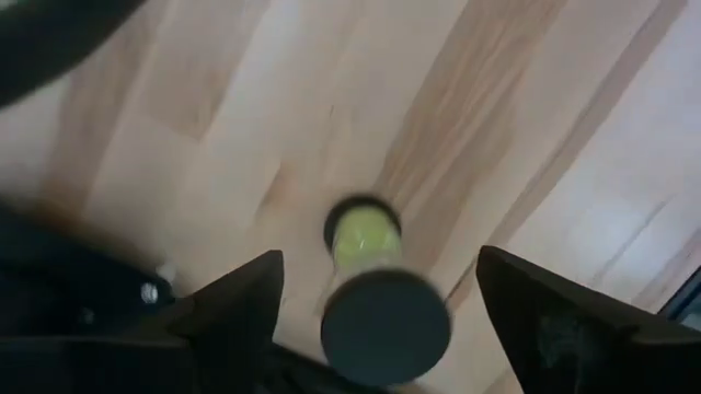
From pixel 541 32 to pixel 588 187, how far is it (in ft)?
0.331

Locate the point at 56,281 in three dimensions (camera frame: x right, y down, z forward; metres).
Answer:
(-0.163, 0.045, 0.193)

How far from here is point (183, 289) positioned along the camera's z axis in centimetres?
22.3

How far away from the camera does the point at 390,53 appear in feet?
0.621

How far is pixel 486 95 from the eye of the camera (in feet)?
0.658

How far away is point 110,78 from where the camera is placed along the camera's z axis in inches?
7.16

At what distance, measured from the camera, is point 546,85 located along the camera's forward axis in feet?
0.660

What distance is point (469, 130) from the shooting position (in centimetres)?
20.6

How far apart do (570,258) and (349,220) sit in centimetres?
15.6

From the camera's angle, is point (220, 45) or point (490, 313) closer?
point (490, 313)

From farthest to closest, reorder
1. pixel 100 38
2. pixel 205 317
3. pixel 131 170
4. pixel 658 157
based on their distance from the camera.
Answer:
pixel 658 157
pixel 131 170
pixel 100 38
pixel 205 317

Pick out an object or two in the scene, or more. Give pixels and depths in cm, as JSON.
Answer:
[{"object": "spool", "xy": [378, 287], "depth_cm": 12.0}]

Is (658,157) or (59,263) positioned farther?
(658,157)

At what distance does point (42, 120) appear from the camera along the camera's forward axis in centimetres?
18.6

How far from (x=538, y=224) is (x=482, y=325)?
81 millimetres

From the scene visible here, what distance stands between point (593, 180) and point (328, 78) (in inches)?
6.93

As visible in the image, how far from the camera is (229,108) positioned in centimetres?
19.2

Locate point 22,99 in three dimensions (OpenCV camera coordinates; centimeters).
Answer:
(-17.1, -5.2, 18.2)
